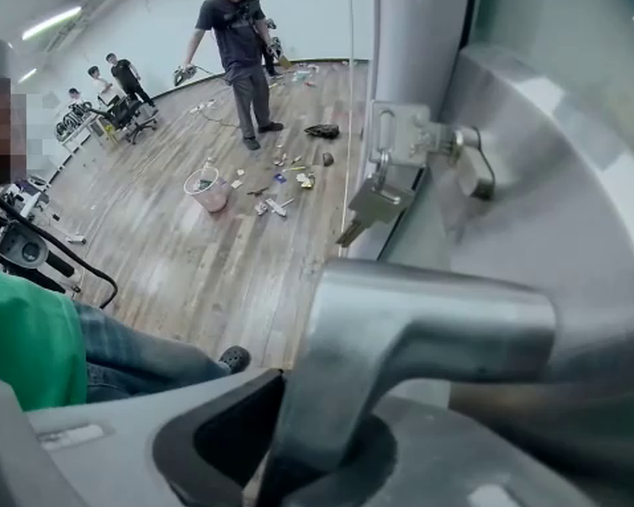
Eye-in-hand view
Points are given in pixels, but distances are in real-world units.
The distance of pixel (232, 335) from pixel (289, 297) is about 0.38 meters.
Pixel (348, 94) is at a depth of 2.28 meters.
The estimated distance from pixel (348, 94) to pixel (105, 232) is 3.28 meters.
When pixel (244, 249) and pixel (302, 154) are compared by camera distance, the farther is pixel (302, 154).
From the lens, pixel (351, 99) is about 2.20 meters away.
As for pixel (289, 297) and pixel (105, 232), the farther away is pixel (105, 232).
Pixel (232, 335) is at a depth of 0.97 meters.
